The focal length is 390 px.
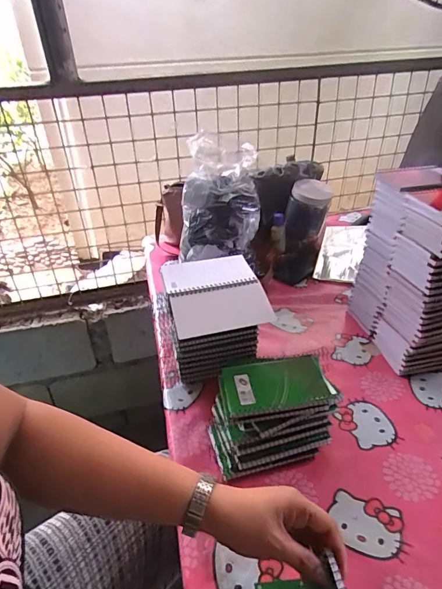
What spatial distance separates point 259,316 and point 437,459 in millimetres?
307

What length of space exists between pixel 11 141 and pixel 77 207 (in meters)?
0.205

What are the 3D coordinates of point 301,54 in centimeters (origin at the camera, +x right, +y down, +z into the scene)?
(48.4, -144.3, 233.1)

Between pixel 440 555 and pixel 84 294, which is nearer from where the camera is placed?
pixel 440 555

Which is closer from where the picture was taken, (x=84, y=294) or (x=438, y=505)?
(x=438, y=505)

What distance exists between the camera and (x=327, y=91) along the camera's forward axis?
38.53 inches

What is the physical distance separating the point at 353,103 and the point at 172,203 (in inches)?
21.64

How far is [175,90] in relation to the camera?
35.12 inches

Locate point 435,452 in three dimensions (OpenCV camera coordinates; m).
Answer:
(0.291, 0.213, 0.526)

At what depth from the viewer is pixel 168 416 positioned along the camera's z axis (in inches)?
23.03

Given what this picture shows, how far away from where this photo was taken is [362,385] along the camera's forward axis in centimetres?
62.6

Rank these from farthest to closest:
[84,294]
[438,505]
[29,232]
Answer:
1. [84,294]
2. [29,232]
3. [438,505]

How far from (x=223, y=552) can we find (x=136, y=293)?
831 millimetres

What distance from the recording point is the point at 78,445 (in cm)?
39.1

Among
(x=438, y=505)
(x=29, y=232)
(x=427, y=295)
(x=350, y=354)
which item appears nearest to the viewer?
(x=438, y=505)

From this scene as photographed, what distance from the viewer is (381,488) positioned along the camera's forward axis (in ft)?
1.603

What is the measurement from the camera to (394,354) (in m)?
0.650

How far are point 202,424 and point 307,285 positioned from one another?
42.4 cm

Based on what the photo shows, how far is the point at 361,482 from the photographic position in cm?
49.2

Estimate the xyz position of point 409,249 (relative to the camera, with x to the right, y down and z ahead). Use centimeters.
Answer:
(27.2, -6.6, 56.1)

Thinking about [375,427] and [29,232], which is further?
[29,232]

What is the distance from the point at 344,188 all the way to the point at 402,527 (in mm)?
948

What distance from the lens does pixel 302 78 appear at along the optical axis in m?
0.945
